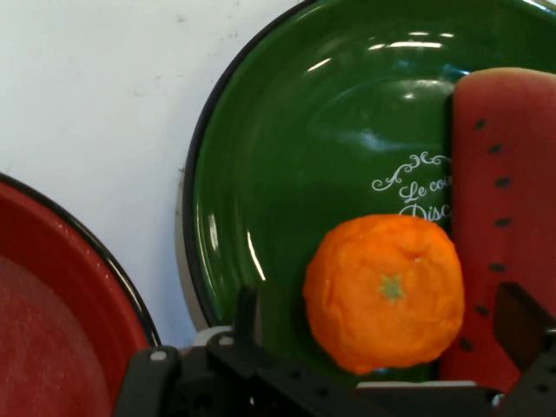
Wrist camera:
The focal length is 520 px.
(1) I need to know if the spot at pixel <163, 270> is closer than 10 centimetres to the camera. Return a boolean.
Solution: False
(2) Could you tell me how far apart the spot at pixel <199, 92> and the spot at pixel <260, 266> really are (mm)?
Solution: Roughly 94 millimetres.
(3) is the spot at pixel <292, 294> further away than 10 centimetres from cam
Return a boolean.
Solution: True
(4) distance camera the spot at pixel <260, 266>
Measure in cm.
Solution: Roughly 23.5 centimetres.
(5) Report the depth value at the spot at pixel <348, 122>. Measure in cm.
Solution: Roughly 25.8 centimetres.
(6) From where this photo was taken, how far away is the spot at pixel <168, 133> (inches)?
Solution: Roughly 10.1 inches.
